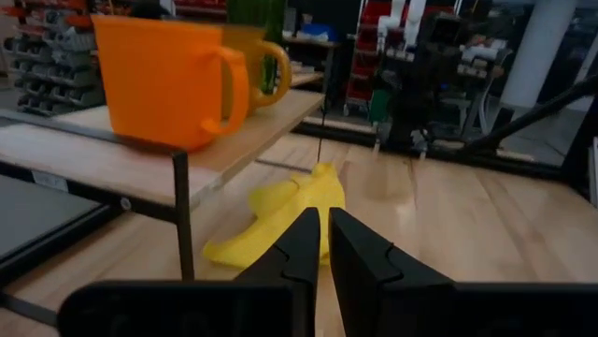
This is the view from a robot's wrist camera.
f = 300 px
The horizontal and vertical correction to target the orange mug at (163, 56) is 98 mm left and 59 mm up.
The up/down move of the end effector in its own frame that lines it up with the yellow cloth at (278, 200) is 120 mm down.
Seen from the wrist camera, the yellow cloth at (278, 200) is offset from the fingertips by 41 mm left.
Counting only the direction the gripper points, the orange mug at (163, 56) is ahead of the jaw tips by 107 mm.
